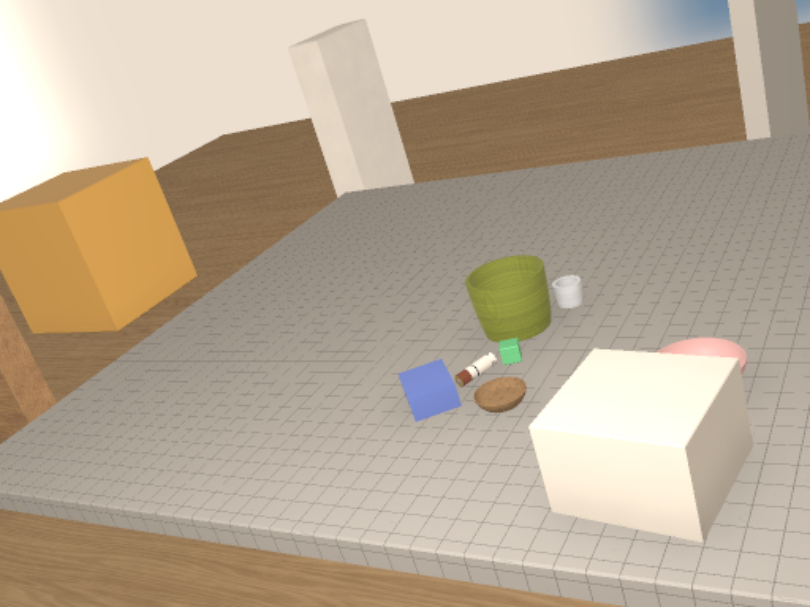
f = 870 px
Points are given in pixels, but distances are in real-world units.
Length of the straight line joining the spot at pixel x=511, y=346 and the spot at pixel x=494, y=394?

approx. 0.067 meters

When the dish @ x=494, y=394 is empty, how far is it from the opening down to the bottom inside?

approx. 0.009 meters

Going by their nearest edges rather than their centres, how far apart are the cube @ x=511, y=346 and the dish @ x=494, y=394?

approx. 0.045 meters

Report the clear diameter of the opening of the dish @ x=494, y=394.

approx. 0.051 meters

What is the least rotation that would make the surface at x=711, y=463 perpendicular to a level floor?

approx. 0 deg

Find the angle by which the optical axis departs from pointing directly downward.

approx. 68 deg

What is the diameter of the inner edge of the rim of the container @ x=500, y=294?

approx. 0.082 meters

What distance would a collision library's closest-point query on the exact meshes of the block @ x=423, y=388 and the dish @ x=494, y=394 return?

approx. 0.016 meters

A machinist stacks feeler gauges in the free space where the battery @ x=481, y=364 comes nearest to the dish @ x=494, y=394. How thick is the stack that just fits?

approx. 0.031 meters

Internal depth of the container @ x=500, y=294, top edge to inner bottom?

approx. 0.067 meters

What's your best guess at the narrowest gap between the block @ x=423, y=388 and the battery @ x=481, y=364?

approx. 0.005 meters

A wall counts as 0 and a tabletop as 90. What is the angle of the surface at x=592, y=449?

approx. 0 deg

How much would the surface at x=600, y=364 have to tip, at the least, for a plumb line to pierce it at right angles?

approx. 0 deg

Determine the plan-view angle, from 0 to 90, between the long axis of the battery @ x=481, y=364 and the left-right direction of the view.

approx. 39 deg

